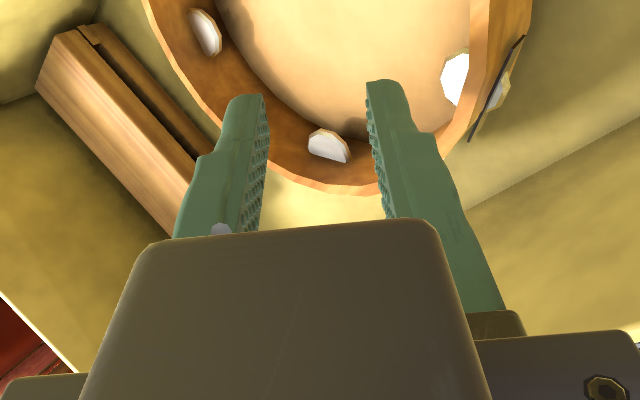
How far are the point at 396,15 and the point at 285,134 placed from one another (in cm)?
9.5

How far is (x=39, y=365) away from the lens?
2.200m

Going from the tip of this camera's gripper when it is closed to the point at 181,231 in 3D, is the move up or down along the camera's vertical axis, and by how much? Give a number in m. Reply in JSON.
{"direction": "down", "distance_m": 0.036}

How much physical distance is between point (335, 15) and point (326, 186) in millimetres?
82

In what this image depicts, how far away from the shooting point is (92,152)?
37.3cm

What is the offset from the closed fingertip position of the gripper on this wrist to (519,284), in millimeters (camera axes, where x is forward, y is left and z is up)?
(9, -70, -59)

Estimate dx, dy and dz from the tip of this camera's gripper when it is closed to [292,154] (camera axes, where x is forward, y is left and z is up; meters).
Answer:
(0.107, 0.014, -0.005)

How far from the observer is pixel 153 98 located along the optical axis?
33.0 centimetres

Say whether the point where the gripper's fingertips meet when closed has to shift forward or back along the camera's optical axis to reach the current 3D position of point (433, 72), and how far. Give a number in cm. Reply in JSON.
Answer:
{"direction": "forward", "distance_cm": 5.7}

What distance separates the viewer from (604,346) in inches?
2.41

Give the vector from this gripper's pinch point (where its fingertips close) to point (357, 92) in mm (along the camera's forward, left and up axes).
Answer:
(91, -20, 25)

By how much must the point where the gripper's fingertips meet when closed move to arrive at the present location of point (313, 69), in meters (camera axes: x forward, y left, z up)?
(0.100, 0.002, 0.039)

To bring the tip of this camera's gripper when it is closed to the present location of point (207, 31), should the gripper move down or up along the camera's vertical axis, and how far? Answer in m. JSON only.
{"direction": "up", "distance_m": 0.060}

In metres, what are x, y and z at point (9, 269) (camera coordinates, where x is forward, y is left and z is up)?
(0.304, 0.187, -0.042)

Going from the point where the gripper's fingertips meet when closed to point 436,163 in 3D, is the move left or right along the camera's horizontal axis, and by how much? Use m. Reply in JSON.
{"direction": "right", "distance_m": 0.028}

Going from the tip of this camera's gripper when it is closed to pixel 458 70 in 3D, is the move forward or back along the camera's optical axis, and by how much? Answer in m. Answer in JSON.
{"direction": "forward", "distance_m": 0.026}

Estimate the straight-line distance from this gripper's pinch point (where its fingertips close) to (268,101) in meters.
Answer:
0.134

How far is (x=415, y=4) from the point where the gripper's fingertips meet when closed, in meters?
0.079

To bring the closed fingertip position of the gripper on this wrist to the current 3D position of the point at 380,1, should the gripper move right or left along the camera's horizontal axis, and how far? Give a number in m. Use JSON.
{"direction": "right", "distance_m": 0.027}

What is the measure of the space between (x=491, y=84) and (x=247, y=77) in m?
0.155
